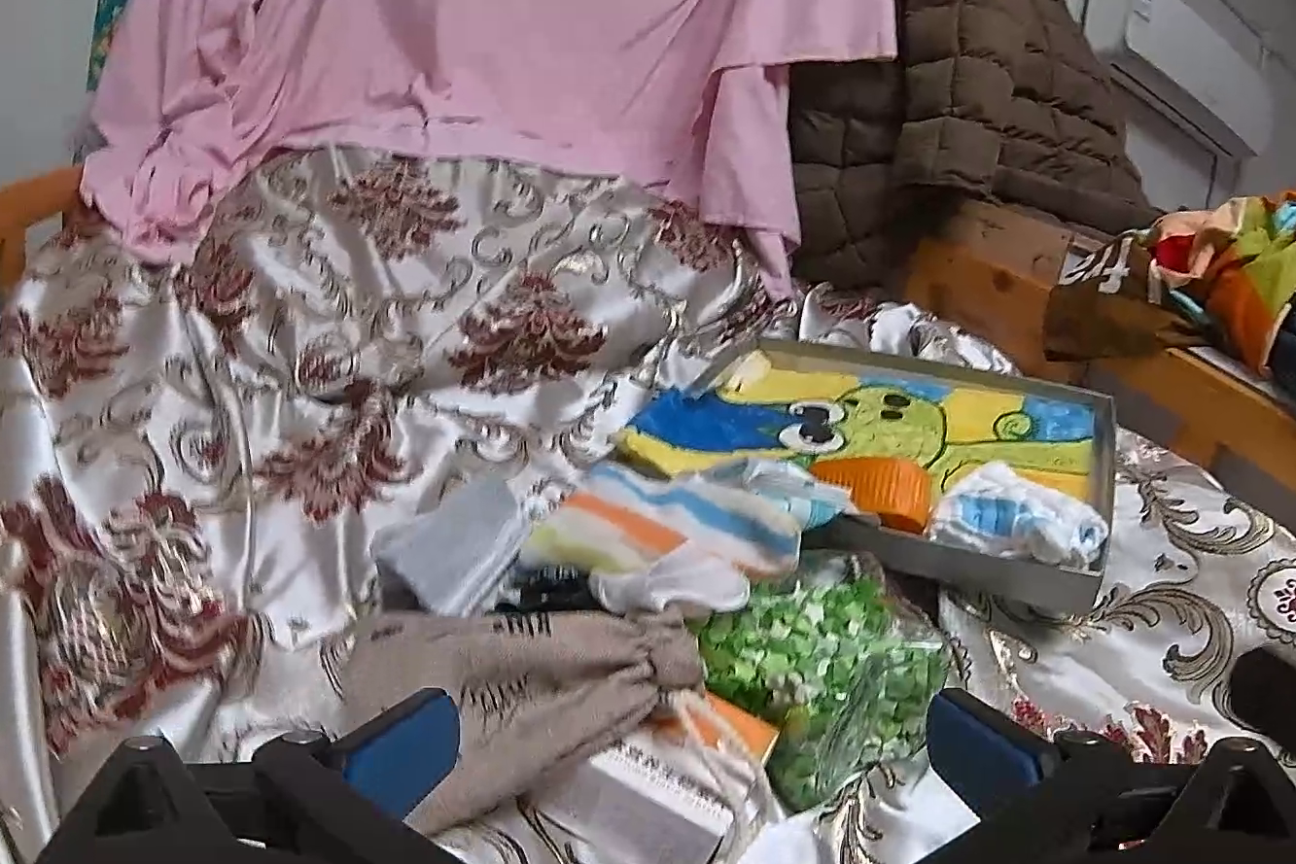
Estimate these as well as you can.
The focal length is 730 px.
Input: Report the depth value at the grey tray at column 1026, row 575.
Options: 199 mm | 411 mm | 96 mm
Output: 411 mm
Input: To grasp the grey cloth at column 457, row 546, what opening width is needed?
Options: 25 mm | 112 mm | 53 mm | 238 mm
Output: 53 mm
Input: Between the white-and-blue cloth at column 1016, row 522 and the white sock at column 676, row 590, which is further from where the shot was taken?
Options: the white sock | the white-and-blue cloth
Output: the white-and-blue cloth
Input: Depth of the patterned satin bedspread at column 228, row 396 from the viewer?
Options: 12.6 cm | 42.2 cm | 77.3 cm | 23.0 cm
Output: 42.2 cm
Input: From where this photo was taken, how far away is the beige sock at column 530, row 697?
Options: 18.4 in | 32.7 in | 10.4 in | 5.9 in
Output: 10.4 in
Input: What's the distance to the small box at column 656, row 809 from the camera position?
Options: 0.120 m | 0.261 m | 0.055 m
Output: 0.261 m
